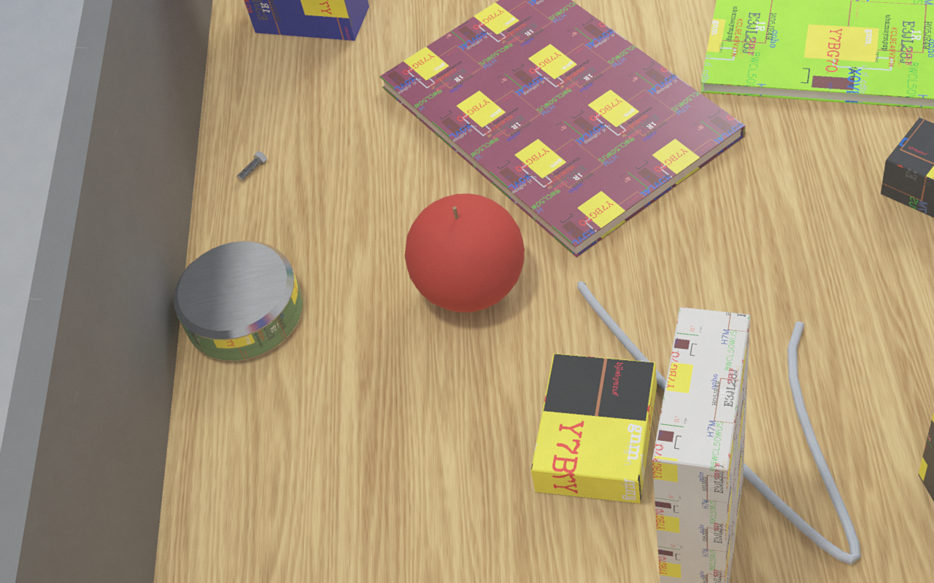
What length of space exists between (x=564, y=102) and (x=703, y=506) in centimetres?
43.4

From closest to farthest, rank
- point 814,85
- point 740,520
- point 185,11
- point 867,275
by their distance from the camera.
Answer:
point 740,520, point 867,275, point 814,85, point 185,11

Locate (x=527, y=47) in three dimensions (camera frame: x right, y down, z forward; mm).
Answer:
(48, -192, 1086)

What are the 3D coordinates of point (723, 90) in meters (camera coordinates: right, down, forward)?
(0.193, -0.152, 1.043)

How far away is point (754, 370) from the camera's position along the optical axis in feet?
2.938

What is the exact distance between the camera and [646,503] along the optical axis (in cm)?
84.9

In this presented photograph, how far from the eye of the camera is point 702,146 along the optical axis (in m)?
0.999

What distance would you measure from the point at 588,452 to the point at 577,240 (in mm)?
180

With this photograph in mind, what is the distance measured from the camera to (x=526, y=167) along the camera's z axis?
1.010 metres

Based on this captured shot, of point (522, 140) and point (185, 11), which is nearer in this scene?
point (522, 140)

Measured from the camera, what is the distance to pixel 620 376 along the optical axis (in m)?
0.872

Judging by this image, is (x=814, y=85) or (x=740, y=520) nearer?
(x=740, y=520)

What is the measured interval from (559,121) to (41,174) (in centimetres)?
130.5

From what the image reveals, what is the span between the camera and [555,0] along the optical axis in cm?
111.3

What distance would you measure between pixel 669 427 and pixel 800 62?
18.08 inches

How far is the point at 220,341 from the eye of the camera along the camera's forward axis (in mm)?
934

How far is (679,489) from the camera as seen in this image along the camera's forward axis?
2.244 ft
